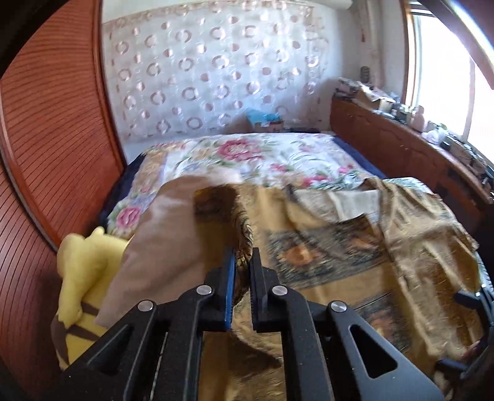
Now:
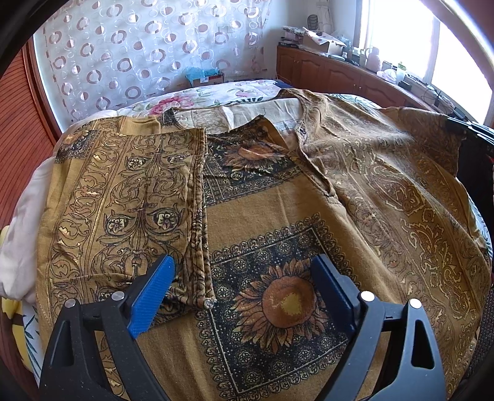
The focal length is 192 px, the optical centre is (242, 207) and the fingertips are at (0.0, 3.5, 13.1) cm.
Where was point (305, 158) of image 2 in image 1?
[388, 249]
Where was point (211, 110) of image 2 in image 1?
[320, 193]
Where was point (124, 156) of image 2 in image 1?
[271, 231]
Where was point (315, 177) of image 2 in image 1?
[393, 264]
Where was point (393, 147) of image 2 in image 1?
[435, 234]
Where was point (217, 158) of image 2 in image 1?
[339, 244]
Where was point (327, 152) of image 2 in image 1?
[398, 244]
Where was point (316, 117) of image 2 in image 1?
[391, 212]
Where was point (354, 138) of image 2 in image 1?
[413, 232]
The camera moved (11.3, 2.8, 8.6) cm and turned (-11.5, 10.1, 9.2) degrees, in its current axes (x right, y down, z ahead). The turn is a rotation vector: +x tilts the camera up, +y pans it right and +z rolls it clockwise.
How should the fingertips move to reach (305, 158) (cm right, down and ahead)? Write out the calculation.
Match in image 1: (388, 249)
Lens distortion: too large to triangulate
Depth by eye ≈ 15.8 cm
Right of the camera ≈ 5.6 cm
Down from the camera ≈ -4.3 cm
From the fingertips = (right, down, depth) − fingertips = (5.6, -4.3, 15.8) − (0.0, 3.5, 13.1) = (5.6, -7.8, 2.7) cm
Between the fingers? no
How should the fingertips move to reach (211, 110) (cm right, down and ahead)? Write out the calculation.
Match in image 1: (320, 193)
Lens distortion: too large to triangulate
Depth by eye ≈ 23.7 cm
Right of the camera ≈ -4.3 cm
Down from the camera ≈ -13.4 cm
From the fingertips = (right, down, depth) − fingertips = (-4.3, -13.4, 23.7) − (0.0, 3.5, 13.1) = (-4.3, -16.9, 10.6) cm
Between the fingers? no
